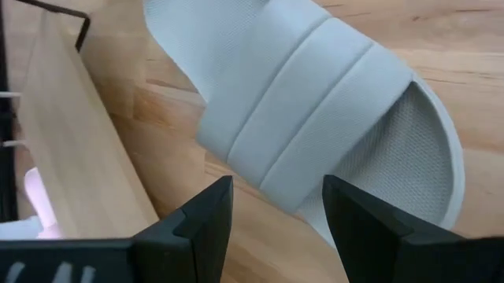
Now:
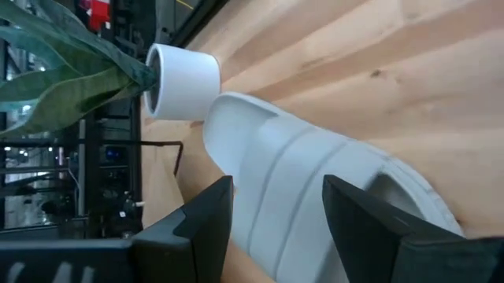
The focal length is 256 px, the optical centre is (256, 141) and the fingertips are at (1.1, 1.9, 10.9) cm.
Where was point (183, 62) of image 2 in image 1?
out of view
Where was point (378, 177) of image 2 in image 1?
[407, 88]
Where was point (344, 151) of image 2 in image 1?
[374, 54]
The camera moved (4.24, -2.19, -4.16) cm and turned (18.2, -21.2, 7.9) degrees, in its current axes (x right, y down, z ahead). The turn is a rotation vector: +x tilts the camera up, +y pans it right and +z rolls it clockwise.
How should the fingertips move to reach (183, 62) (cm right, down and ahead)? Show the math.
Same point in image 1: out of view, so can't triangulate
Depth ≈ 30.8 cm
Right of the camera ≈ -8.9 cm
Down from the camera ≈ -9.6 cm
Offset = (right, down, depth) − fingertips = (-8.9, -9.6, 30.8) − (1.1, 1.9, 10.9) = (-10.0, -11.5, 19.9) cm
Between the fingers? no
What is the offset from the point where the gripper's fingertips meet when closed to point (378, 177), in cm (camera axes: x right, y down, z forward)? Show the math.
Same point in image 1: (407, 88)
Lens distortion: small
With the camera's turn undone = (407, 88) rotated by (-18.2, 21.2, -7.9) degrees = (563, 132)
Parallax in x = 563 − 378 = 185 px
Pixels from centre = 563 − 256 = 307 px
Depth = (focal length × move right − pixels from centre × move ahead) ÷ parallax = (256 × 4.24 − 307 × (-4.16)) ÷ 185 = (1085.44 − (-1277.12)) ÷ 185 = 2362.56 ÷ 185 = 12.8 cm
Right of the camera = (x − centre x) × depth ÷ focal length = (378 − 256) × 12.8 ÷ 256 = 6.1 cm
Down from the camera = (y − centre y) × depth ÷ focal length = (177 − 141) × 12.8 ÷ 256 = 1.8 cm
Offset = (right, down, depth) − fingertips = (6.1, 1.8, 12.8) − (1.1, 1.9, 10.9) = (5.0, -0.1, 1.9) cm
Between the fingers? no
